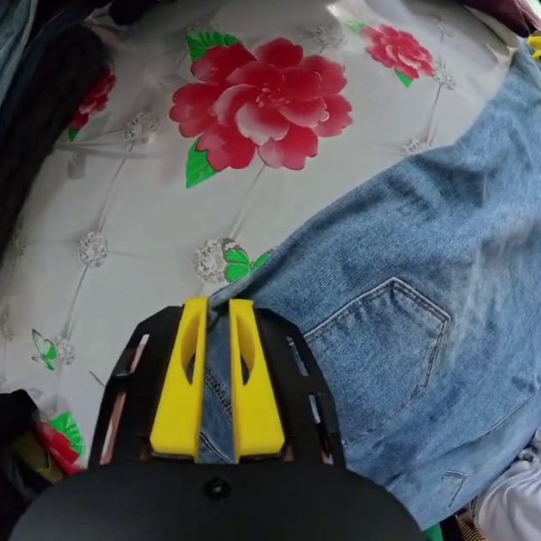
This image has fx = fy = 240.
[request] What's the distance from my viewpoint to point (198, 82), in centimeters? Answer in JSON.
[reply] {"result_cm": 16.2}
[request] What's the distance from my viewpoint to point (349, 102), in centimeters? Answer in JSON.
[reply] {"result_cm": 16.4}
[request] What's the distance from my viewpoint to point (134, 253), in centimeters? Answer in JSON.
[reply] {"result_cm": 16.9}
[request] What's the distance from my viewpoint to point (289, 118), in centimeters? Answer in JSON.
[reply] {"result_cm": 16.5}
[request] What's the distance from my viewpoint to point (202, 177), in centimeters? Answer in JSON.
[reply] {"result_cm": 16.7}
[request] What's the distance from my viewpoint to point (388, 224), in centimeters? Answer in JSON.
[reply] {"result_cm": 16.7}
